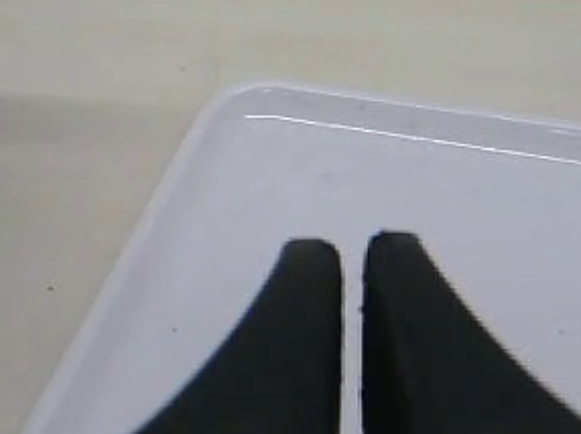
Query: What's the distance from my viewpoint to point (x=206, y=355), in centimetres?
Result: 36.6 cm
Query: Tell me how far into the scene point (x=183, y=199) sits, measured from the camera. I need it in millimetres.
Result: 418 mm
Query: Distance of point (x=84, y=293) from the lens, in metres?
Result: 0.388 m
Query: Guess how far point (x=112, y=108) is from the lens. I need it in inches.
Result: 18.6 in
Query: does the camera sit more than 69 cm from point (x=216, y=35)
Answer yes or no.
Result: No
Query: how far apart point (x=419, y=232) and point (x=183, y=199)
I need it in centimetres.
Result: 9.8 cm
